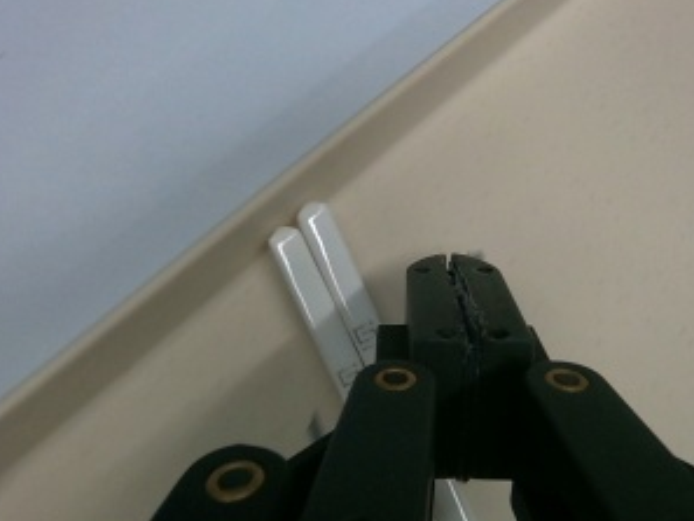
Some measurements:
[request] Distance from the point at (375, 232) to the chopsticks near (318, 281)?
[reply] Roughly 18mm in a straight line.
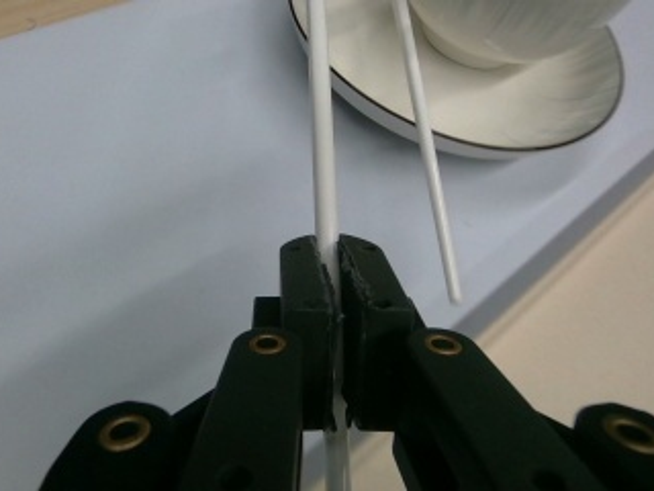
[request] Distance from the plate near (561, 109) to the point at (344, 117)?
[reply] Roughly 117mm in a straight line.
